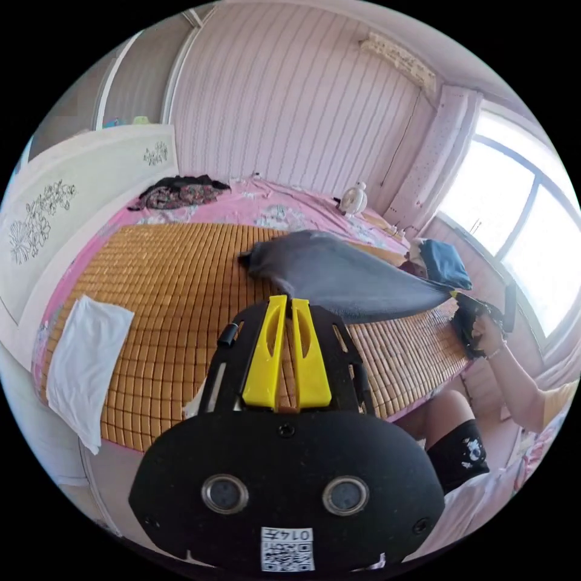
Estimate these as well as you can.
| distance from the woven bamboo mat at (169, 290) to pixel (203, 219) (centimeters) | 53 |
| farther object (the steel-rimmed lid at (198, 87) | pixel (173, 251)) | can't see any steel-rimmed lid |
